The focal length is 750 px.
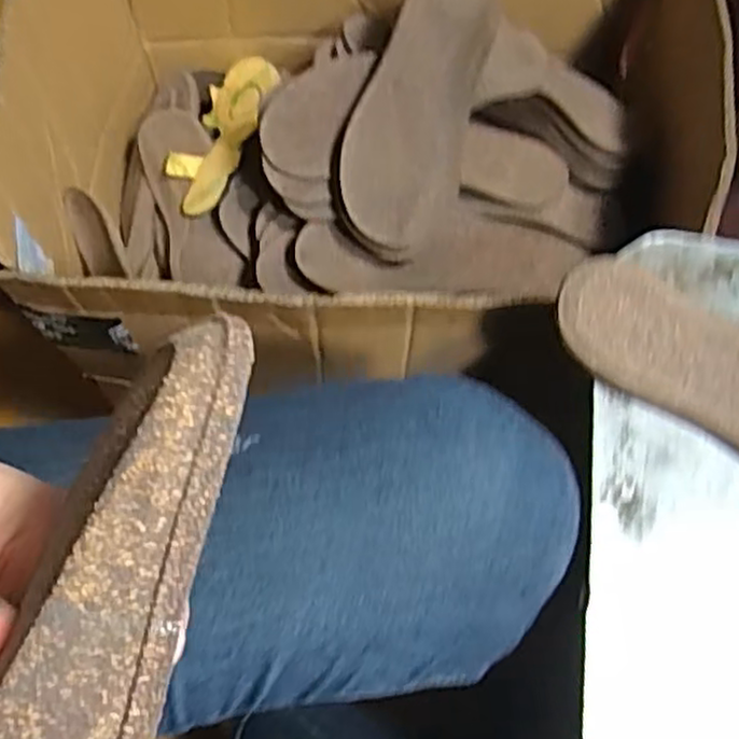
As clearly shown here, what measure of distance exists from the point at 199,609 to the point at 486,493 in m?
0.12

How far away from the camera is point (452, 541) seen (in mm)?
282

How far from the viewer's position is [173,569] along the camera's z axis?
0.11 metres

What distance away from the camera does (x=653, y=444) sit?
1.309ft

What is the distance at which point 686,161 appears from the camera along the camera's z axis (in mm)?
838

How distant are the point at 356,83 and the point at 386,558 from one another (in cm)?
48.3

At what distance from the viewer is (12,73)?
56.0 cm

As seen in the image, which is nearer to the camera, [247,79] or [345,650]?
[345,650]

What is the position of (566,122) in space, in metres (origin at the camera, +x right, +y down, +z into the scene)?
(0.169, -0.207, 0.674)

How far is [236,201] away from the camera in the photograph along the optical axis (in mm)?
688

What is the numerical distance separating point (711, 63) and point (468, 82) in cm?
29.9

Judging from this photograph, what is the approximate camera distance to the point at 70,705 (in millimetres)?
109

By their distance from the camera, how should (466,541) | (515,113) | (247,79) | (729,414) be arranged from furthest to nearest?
(247,79) → (515,113) → (729,414) → (466,541)

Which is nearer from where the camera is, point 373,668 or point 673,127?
point 373,668

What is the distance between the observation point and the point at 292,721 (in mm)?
551

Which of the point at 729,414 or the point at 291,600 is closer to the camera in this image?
the point at 291,600

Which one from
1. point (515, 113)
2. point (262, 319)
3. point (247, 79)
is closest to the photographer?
point (262, 319)

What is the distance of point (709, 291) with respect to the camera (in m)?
0.45

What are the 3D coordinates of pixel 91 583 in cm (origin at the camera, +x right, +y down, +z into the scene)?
(-4.2, 3.3, 11.1)

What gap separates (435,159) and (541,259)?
0.12 meters

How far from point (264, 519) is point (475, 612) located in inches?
3.63

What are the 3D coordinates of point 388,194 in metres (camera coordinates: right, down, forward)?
(0.016, -0.136, 0.626)

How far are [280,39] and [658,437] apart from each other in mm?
624
